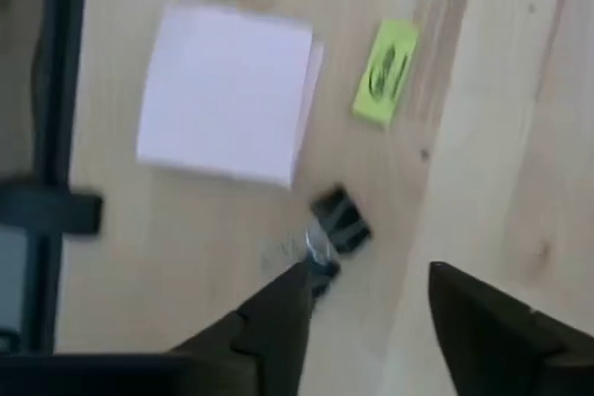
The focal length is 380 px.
TCP approach distance the small black binder clip seen at (336,229) = 81 mm.
